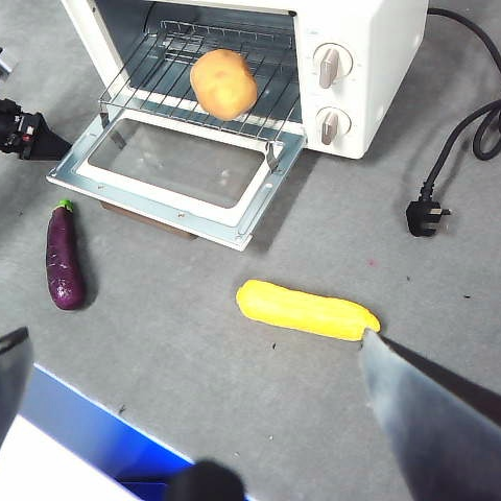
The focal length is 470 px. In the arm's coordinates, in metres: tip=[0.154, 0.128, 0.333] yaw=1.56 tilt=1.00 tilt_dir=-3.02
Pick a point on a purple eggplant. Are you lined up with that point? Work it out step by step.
Purple eggplant: pixel (63, 276)
Where the gripper would land if lowered straight down: (269, 500)
Gap right in the picture ≈ -0.207 m
Gap up in the picture ≈ 0.218 m
Picture right, in the arm's axes = (cos(yaw), sin(yaw)) = (cos(1.56), sin(1.56)) = (0.011, 1.000)
Picture up, in the arm's axes = (-sin(yaw), cos(yaw)) = (-1.000, 0.011)
Move = gap right * picture right + gap up * picture up = -0.207 * (0.011, 1.000) + 0.218 * (-1.000, 0.011) = (-0.220, -0.205) m
Goal = tip + move = (0.154, 0.128) + (-0.220, -0.205) = (-0.066, -0.077) m
Length of the move = sqrt((-0.220)^2 + (-0.205)^2) = 0.301 m
Lined up (within 0.02 m)? 0.301 >= 0.02, so no
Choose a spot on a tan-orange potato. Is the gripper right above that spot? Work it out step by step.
Tan-orange potato: pixel (223, 84)
Where the gripper would land if lowered straight down: (269, 500)
Gap right in the picture ≈ -0.009 m
Gap up in the picture ≈ 0.357 m
Picture right, in the arm's axes = (cos(yaw), sin(yaw)) = (cos(1.56), sin(1.56)) = (0.011, 1.000)
Picture up, in the arm's axes = (-sin(yaw), cos(yaw)) = (-1.000, 0.011)
Move = gap right * picture right + gap up * picture up = -0.009 * (0.011, 1.000) + 0.357 * (-1.000, 0.011) = (-0.357, -0.005) m
Goal = tip + move = (0.154, 0.128) + (-0.357, -0.005) = (-0.203, 0.123) m
Length of the move = sqrt((-0.357)^2 + (-0.005)^2) = 0.357 m
Lined up (within 0.02 m)? 0.357 >= 0.02, so no
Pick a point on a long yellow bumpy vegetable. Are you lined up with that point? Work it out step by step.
Long yellow bumpy vegetable: pixel (332, 317)
Where the gripper would land if lowered straight down: (269, 500)
Gap right in the picture ≈ 0.070 m
Gap up in the picture ≈ 0.141 m
Picture right, in the arm's axes = (cos(yaw), sin(yaw)) = (cos(1.56), sin(1.56)) = (0.011, 1.000)
Picture up, in the arm's axes = (-sin(yaw), cos(yaw)) = (-1.000, 0.011)
Move = gap right * picture right + gap up * picture up = 0.070 * (0.011, 1.000) + 0.141 * (-1.000, 0.011) = (-0.140, 0.072) m
Goal = tip + move = (0.154, 0.128) + (-0.140, 0.072) = (0.014, 0.200) m
Length of the move = sqrt((-0.140)^2 + 0.072^2) = 0.157 m
Lined up (within 0.02 m)? 0.157 >= 0.02, so no
